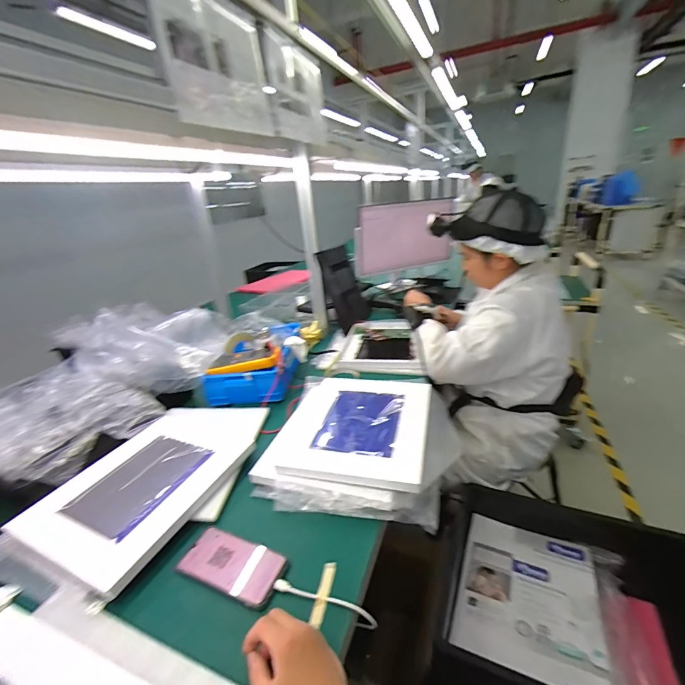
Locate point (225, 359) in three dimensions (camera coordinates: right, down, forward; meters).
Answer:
(-0.294, 0.044, 0.886)

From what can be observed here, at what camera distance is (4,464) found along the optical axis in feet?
2.044

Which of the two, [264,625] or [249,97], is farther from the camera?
[249,97]

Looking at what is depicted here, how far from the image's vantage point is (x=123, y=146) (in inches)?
22.98

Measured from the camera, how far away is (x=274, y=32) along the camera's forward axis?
79.8 cm

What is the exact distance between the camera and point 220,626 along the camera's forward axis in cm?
44.0

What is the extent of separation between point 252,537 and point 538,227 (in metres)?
0.893

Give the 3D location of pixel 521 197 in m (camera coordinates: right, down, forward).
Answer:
(0.413, -0.333, 0.808)

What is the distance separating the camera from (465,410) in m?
0.983

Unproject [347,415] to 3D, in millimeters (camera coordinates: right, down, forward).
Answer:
(11, 146, 706)

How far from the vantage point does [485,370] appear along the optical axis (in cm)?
86.5

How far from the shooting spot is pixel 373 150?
1.920 metres

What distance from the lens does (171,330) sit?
108.9cm

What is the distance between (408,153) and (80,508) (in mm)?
2322

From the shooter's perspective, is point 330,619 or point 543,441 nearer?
point 330,619

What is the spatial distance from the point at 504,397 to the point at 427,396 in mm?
265

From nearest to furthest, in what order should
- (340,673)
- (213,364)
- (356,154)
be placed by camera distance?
(340,673)
(213,364)
(356,154)

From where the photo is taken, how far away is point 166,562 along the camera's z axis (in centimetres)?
50.8

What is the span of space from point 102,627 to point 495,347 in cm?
81.2

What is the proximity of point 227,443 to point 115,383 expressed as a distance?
31.6 cm

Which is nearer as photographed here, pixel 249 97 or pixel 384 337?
pixel 249 97

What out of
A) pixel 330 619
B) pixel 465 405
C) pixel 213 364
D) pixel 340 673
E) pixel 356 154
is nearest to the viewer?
pixel 340 673

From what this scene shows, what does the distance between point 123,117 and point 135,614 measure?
0.701m
